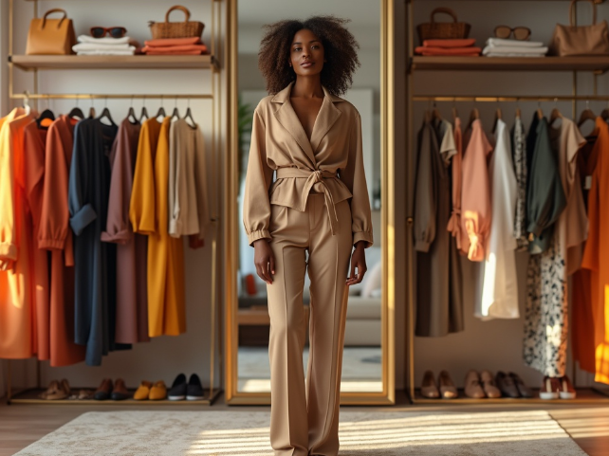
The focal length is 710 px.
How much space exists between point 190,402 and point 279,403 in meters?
1.35

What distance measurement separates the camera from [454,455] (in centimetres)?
282

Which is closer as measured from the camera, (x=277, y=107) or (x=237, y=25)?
(x=277, y=107)

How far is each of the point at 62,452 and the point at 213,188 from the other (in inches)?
69.3

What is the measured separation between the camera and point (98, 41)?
391 cm

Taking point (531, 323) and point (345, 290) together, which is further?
point (531, 323)

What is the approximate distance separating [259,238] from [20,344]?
71.5 inches

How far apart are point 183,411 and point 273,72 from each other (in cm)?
184

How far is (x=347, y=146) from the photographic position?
279 cm

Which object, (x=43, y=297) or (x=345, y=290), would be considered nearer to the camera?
(x=345, y=290)

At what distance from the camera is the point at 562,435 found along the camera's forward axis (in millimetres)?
3130

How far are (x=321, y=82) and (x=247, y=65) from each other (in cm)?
103

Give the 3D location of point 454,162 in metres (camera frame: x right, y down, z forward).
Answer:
(0.82, -0.36, 3.87)

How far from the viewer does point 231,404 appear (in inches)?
149

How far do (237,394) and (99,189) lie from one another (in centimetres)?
133

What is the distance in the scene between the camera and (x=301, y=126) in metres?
2.64

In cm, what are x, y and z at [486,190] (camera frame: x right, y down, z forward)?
(97, -20, 376)

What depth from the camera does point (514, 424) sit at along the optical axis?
11.0ft

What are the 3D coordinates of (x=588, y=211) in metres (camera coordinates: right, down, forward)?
(1.56, -0.09, 3.88)

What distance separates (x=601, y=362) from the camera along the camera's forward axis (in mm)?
3800

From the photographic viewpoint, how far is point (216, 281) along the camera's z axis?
4.20m
